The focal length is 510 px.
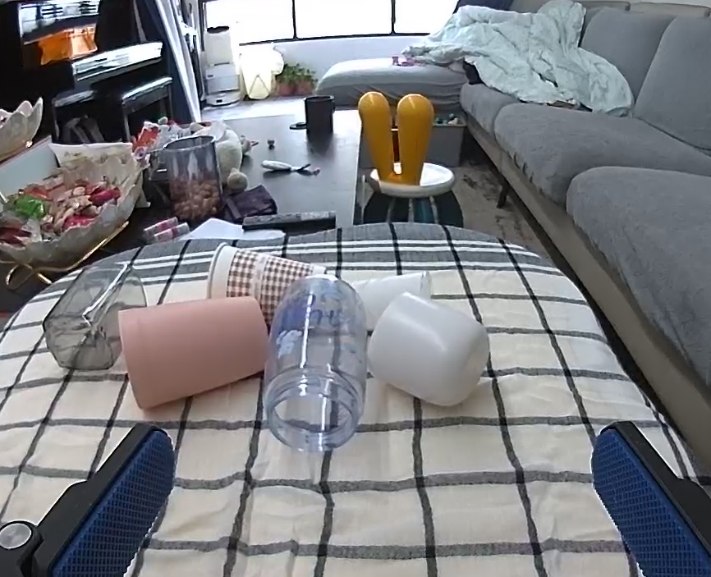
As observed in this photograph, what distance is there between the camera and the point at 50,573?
57 millimetres

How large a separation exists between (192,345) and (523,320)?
0.28 meters

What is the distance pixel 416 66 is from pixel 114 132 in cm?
169.0

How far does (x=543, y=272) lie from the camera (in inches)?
19.52

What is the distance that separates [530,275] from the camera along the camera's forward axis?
489 mm

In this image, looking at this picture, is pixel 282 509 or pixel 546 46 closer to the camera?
pixel 282 509

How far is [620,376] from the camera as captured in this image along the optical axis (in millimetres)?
358

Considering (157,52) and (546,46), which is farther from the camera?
(157,52)

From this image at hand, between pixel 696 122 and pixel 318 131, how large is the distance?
1223 mm

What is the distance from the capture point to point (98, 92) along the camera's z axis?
2.40 metres

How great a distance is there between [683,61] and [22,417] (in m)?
1.99

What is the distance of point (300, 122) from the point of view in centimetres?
159.1

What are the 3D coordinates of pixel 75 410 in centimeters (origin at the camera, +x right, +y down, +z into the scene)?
(-22.4, 9.7, 35.2)

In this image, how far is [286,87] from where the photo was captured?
4512 mm

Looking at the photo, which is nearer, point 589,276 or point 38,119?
point 38,119

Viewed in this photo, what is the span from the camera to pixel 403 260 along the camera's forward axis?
0.53 metres

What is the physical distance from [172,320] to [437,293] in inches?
9.63

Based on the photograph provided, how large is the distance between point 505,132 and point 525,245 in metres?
0.38

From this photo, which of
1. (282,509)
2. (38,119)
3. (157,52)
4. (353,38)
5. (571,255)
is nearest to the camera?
(282,509)

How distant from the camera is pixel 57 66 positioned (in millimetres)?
1951

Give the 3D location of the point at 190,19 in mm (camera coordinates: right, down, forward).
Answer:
(-1552, -2461, 4010)

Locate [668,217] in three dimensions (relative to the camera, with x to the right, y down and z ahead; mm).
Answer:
(568, -128, 788)

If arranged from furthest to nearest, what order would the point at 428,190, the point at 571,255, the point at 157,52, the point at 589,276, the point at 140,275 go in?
the point at 157,52 > the point at 428,190 > the point at 571,255 > the point at 589,276 > the point at 140,275
